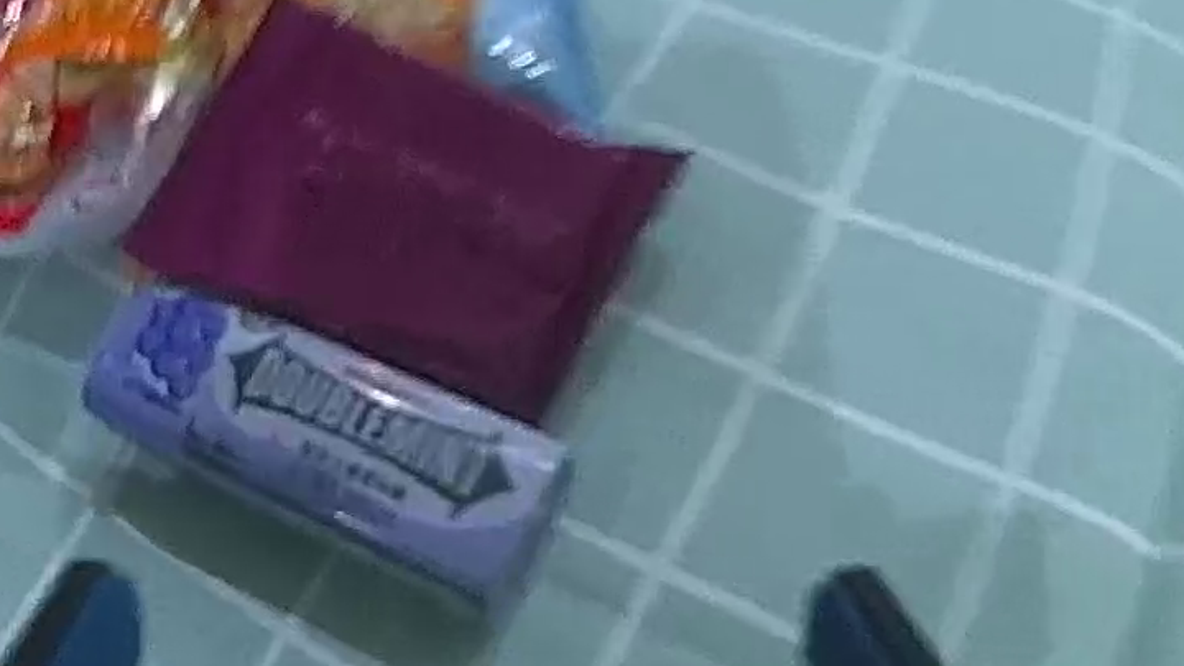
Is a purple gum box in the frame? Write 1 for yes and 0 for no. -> 1
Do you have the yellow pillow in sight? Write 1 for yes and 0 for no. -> 0
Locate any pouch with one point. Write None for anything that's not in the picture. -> (410, 219)
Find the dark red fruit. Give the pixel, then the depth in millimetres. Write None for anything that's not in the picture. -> None
